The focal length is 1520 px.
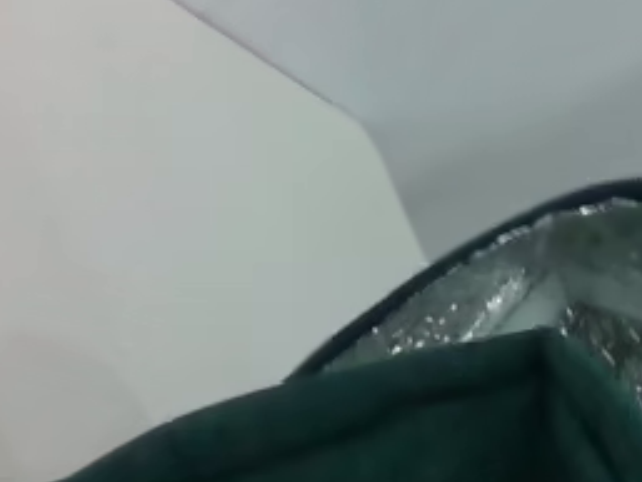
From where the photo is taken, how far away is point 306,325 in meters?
0.645

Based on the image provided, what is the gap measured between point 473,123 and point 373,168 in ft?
0.367

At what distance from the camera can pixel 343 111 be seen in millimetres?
864

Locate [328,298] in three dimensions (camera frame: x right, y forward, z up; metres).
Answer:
(0.003, 0.691, -0.026)

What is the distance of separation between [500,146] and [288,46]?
28.8cm

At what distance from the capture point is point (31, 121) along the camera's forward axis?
0.497 metres

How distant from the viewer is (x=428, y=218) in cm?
110.8

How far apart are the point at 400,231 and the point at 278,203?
19.9 centimetres

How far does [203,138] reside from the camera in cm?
64.0

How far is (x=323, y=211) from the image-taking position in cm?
74.8

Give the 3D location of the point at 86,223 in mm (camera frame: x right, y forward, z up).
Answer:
(-74, 496, 5)

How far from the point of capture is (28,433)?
402 mm

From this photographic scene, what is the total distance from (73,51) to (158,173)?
0.171ft

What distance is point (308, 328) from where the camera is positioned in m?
0.647

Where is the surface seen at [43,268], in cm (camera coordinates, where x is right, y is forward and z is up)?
(-8.0, 45.7, -0.9)

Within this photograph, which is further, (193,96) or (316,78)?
(316,78)

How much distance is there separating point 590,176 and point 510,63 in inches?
11.49

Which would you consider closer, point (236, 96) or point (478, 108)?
point (236, 96)

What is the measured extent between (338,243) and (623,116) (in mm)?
377

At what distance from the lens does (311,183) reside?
2.460 feet
